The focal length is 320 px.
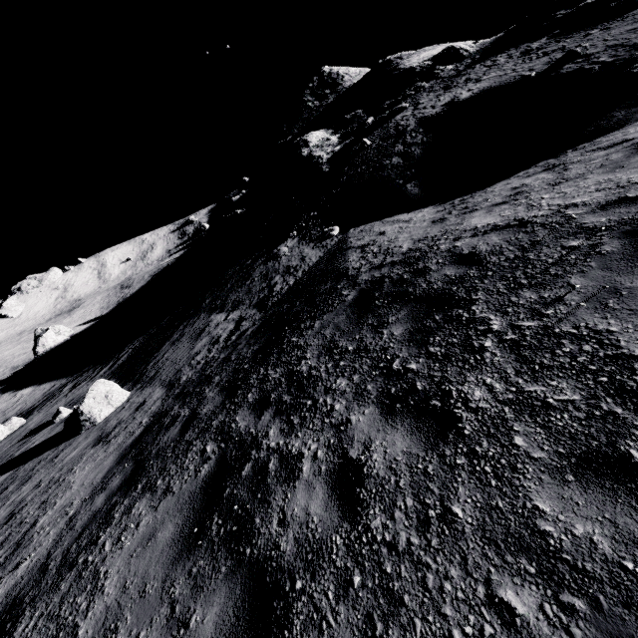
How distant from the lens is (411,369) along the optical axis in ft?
12.8

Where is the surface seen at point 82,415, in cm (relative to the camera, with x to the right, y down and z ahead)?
(-735, 298, 990)

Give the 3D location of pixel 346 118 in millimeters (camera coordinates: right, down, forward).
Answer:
(2465, -18064, 28688)

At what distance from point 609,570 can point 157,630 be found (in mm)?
3535

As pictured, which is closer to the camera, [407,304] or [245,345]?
[407,304]

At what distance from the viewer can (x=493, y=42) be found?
85.0ft

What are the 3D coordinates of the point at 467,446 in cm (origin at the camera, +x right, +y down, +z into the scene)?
(126, 108, 271)

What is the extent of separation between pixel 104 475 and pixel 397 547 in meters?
6.54

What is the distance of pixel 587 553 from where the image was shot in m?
1.82

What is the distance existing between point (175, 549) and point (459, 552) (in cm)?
304

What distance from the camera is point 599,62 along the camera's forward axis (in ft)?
38.4

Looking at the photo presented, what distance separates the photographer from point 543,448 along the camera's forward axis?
7.82 ft

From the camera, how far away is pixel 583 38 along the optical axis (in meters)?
15.3

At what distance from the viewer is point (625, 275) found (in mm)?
3301

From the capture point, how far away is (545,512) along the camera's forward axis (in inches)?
81.5

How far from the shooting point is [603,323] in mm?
2984

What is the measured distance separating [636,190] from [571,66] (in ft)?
43.3

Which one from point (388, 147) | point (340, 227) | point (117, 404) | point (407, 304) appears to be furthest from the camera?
point (388, 147)

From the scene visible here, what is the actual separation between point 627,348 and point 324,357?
3.61m

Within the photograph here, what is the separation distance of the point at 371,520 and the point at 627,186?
19.2 feet

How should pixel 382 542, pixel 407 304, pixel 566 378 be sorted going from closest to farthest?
pixel 382 542 → pixel 566 378 → pixel 407 304

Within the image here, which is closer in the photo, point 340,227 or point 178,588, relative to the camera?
point 178,588

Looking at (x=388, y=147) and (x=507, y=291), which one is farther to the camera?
(x=388, y=147)
